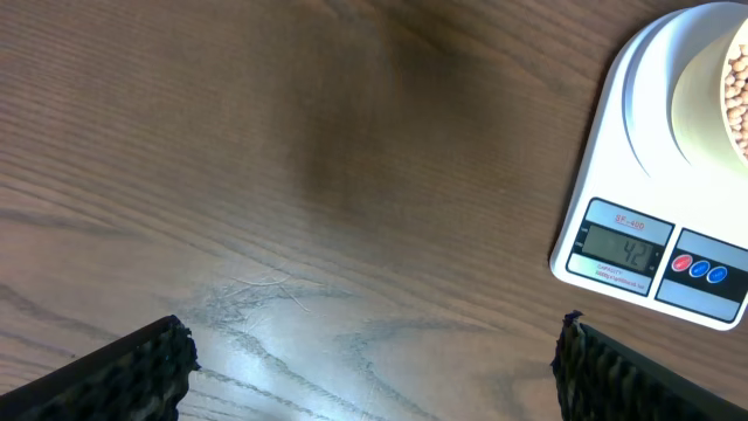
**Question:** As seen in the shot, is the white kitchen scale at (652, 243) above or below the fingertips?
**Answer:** above

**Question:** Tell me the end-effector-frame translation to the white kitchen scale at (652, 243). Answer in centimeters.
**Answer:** 19.5cm to the right / 6.5cm down / 15.8cm forward

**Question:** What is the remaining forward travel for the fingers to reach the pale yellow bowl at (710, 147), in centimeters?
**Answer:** 15.2cm

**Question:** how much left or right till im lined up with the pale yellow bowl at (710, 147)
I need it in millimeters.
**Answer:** 203mm to the right

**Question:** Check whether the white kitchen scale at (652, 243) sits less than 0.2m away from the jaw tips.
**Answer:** no

